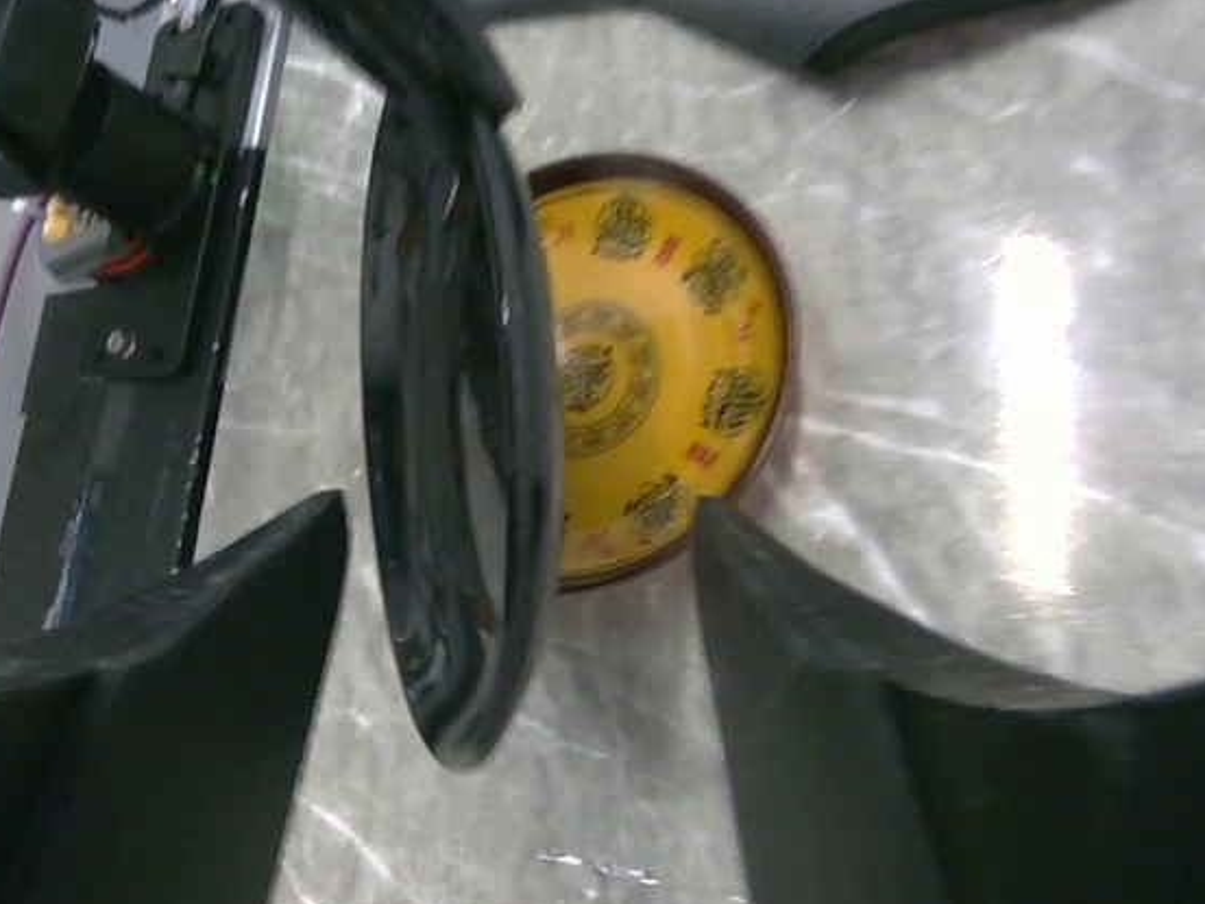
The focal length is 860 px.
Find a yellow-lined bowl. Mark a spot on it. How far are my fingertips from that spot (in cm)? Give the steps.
Where the fingertips would meet: pixel (514, 513), depth ~ 14.9 cm
Yellow-lined bowl: pixel (672, 380), depth ~ 27.5 cm
Ahead = object depth - fingertip depth = 27.5 - 14.9 = 12.6 cm
Right of the fingertips ~ 4.6 cm
Down from the fingertips ~ -2.7 cm
Distance = sqrt(ahead**2 + right**2 + down**2) = sqrt(12.6**2 + 4.6**2 + (-2.7)**2) = 13.7 cm
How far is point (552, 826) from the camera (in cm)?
27.6
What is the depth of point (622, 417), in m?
0.280
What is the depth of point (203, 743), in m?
0.090
